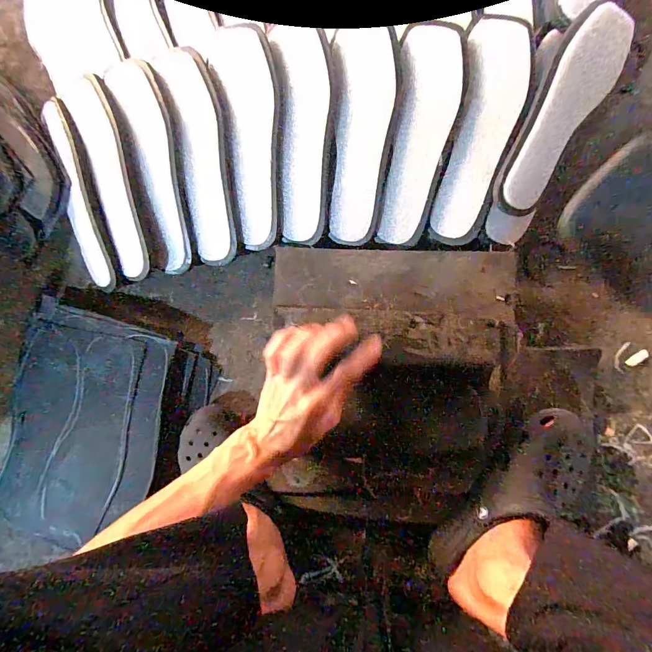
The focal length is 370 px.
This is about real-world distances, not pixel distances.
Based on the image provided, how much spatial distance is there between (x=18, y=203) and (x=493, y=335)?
63.3 cm

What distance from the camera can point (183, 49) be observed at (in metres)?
0.463

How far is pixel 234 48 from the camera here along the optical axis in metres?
0.449

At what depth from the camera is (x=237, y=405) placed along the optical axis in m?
0.523

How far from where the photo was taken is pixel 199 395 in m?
0.523

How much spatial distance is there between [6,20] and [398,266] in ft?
2.240

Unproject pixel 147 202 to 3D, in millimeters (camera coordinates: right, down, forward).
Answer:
(-230, -159, 481)

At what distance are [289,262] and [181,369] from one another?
0.213 metres

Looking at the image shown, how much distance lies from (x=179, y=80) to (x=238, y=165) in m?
0.120

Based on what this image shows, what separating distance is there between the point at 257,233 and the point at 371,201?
0.153 m

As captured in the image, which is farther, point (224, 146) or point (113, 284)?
point (113, 284)

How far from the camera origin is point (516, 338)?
459 mm

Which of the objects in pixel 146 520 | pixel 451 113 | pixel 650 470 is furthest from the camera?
pixel 650 470

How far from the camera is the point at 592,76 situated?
419mm

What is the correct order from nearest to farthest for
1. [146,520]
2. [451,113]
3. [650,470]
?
[146,520] → [451,113] → [650,470]

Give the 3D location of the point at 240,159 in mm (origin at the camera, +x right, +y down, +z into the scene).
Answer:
(-107, -208, 468)

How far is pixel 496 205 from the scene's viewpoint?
17.78 inches

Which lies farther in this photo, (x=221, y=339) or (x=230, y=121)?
(x=221, y=339)

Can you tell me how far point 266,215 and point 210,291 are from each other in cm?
13.2

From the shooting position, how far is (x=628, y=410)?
486 mm

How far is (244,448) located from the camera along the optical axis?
0.392 meters

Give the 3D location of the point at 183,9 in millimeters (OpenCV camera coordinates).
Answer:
(-188, -417, 492)

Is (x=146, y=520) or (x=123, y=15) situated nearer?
(x=146, y=520)
